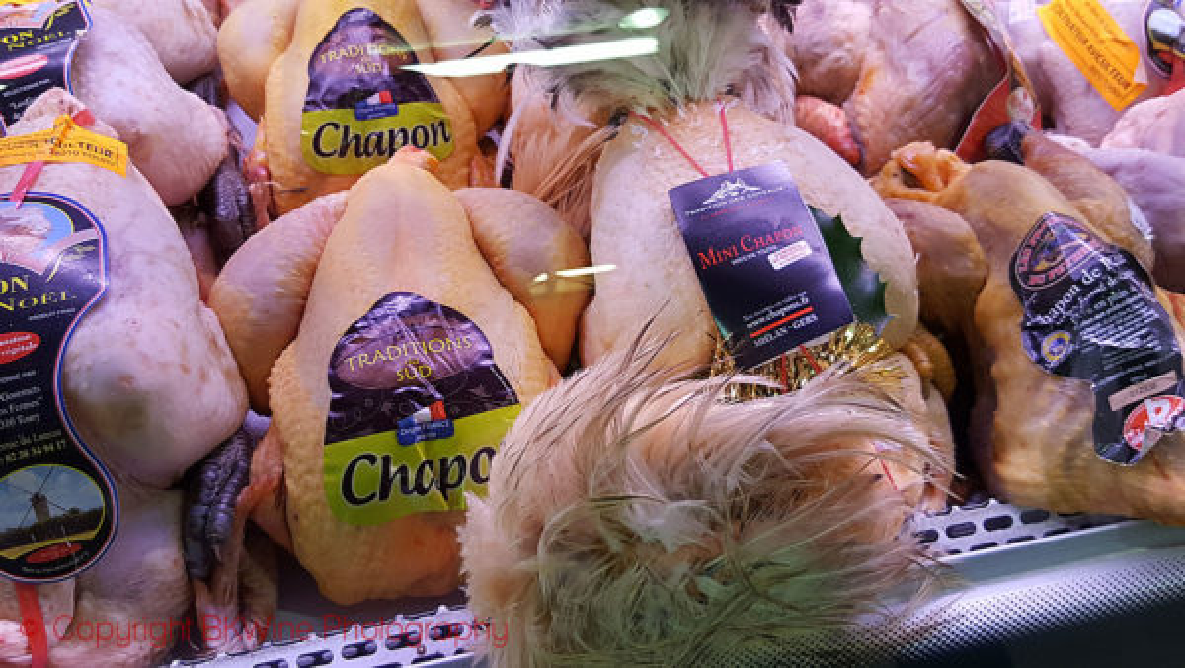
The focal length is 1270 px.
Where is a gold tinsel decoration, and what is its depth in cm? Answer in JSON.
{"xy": [804, 362], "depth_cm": 88.3}
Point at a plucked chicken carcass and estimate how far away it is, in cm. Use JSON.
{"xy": [378, 305], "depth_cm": 90.2}
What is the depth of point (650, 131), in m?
0.95
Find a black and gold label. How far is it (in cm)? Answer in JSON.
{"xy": [368, 99], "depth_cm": 103.4}
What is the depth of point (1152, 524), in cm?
94.0
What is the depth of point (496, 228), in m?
0.97
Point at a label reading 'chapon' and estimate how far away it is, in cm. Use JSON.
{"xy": [411, 412], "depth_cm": 87.3}
